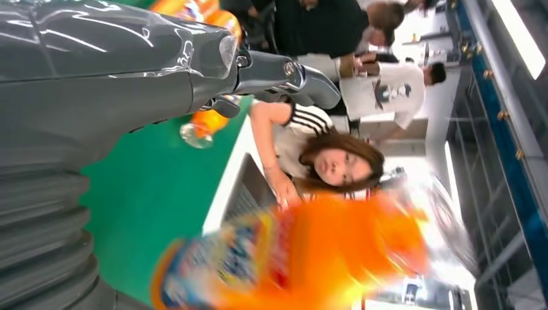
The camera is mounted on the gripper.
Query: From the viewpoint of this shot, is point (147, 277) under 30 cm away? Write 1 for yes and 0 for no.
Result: 0
